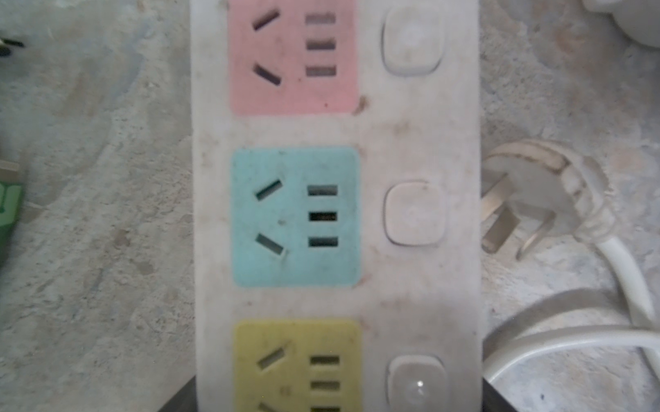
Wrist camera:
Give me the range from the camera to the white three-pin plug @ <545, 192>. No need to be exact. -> 8 centimeters
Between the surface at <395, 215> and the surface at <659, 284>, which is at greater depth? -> The surface at <659, 284>
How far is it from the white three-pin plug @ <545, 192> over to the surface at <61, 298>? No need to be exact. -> 17 centimeters
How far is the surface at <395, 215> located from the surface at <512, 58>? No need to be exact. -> 9 centimeters
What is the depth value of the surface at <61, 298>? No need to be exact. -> 10 centimeters
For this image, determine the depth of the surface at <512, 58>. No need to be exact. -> 11 centimeters
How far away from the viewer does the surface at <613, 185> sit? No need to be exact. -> 11 centimeters
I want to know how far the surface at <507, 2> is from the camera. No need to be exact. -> 11 centimeters
